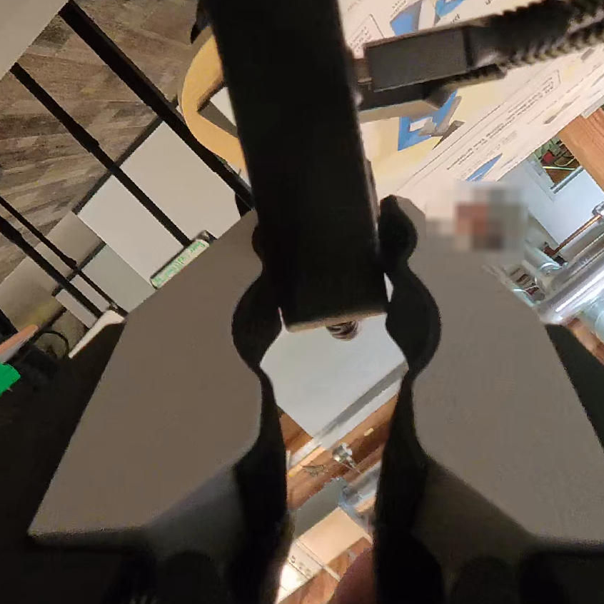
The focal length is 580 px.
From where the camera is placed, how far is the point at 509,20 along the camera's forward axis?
0.10m

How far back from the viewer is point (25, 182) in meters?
3.42

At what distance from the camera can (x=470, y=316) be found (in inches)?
3.70

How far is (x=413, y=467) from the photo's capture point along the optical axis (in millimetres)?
72
